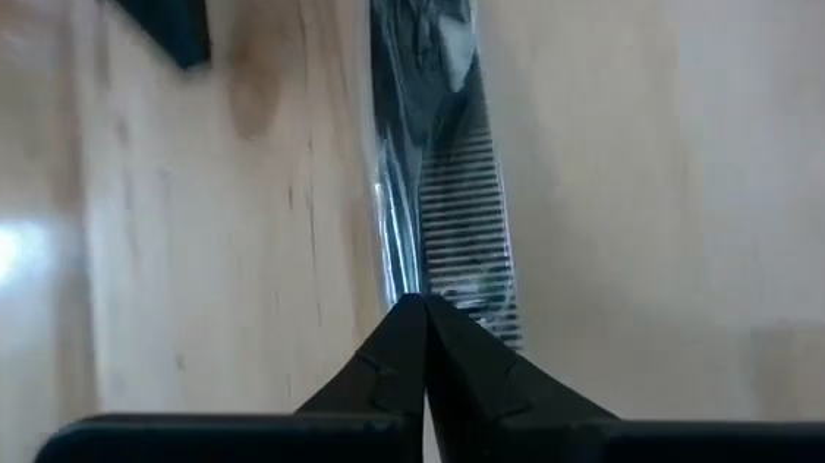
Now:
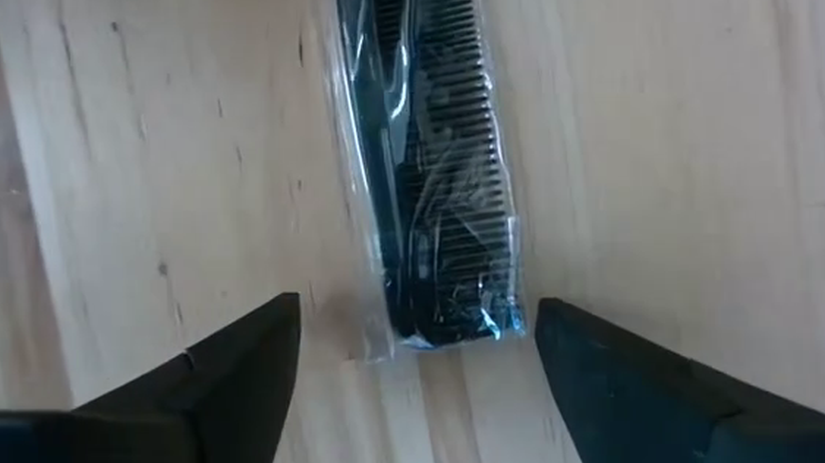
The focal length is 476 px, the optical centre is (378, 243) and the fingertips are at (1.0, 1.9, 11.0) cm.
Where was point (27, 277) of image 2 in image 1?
[82, 357]
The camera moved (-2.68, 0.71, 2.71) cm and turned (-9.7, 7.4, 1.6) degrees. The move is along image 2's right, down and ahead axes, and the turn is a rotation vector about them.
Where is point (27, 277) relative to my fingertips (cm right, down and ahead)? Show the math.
Same point in image 1: (82, 357)
Lens distortion: small
Corrected for the turn = (82, 357) rotated by (9.7, -7.4, -1.6) degrees = (2, 290)
Parallax in x = 2 − 27 = -25 px
Pixels from centre = 2 − 378 = -376 px
Depth = (focal length × move right − pixels from centre × move ahead) ÷ parallax = (476 × (-2.68) − (-376) × 2.71) ÷ (-25) = (-1275.68 − (-1018.96)) ÷ (-25) = -256.72 ÷ (-25) = 10.3 cm
Right of the camera = (x − centre x) × depth ÷ focal length = (27 − 378) × 10.3 ÷ 476 = -7.6 cm
Down from the camera = (y − centre y) × depth ÷ focal length = (277 − 243) × 10.3 ÷ 476 = 0.7 cm
Offset = (right, down, depth) − fingertips = (-7.6, 0.7, 10.3) − (1.0, 1.9, 11.0) = (-8.6, -1.2, -0.7) cm
Is that point where the fingertips would close? no
